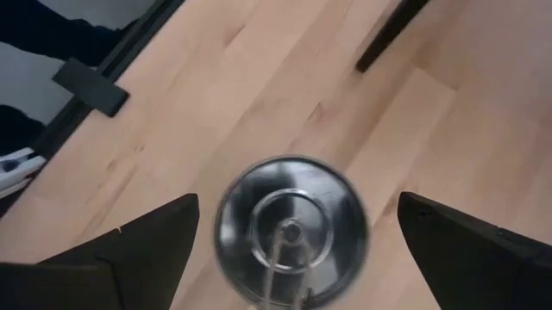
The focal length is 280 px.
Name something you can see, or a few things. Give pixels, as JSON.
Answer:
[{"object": "squat silver holder", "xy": [291, 228]}]

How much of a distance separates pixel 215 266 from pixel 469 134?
0.24m

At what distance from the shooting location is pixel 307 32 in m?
0.25

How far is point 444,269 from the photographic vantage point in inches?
3.26

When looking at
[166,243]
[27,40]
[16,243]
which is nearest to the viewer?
[166,243]

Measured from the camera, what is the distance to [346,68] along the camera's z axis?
243 mm

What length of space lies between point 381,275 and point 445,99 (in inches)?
6.25

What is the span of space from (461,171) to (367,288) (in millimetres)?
124

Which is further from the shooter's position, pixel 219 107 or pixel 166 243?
pixel 219 107

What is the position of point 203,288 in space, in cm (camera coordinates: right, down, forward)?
(-5.4, 10.0, 21.1)

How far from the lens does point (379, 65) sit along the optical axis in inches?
9.62

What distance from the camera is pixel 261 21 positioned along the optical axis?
24.8cm

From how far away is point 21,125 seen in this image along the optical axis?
0.23 meters

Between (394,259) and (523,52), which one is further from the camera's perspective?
(523,52)

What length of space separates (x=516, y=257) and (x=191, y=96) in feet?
0.73

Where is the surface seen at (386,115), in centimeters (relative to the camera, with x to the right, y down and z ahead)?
(9.6, -3.5, 23.7)

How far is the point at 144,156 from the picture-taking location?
225 mm

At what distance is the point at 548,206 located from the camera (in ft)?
0.76
